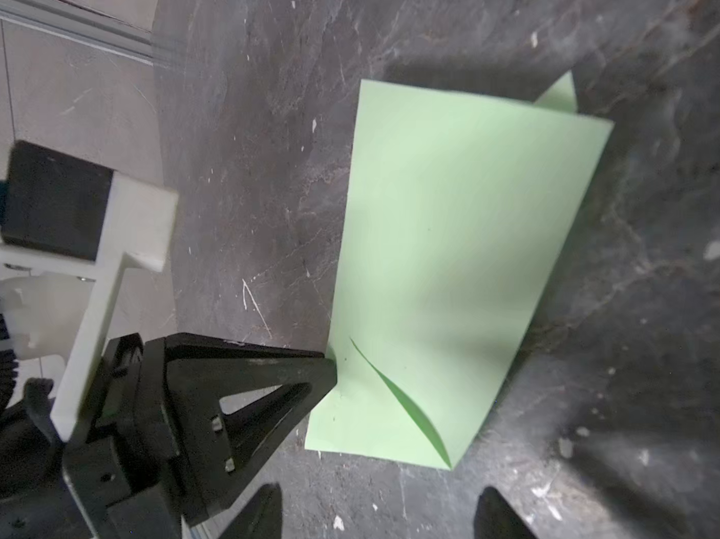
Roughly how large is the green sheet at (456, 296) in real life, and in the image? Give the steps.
Real span ≈ 12.5 cm
Edge pixels: (430, 466), (487, 97)
Apparent span = √((487 - 430)² + (466 - 97)²) = 373 px
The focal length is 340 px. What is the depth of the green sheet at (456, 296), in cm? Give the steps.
Depth = focal length × real span / apparent span = 340 × 12.5 / 373 = 11.4 cm
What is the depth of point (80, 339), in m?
0.118
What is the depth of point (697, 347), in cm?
7.6
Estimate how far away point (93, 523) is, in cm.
10.9
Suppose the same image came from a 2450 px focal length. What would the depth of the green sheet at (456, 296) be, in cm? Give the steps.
Depth = focal length × real span / apparent span = 2450 × 12.5 / 373 = 82.1 cm
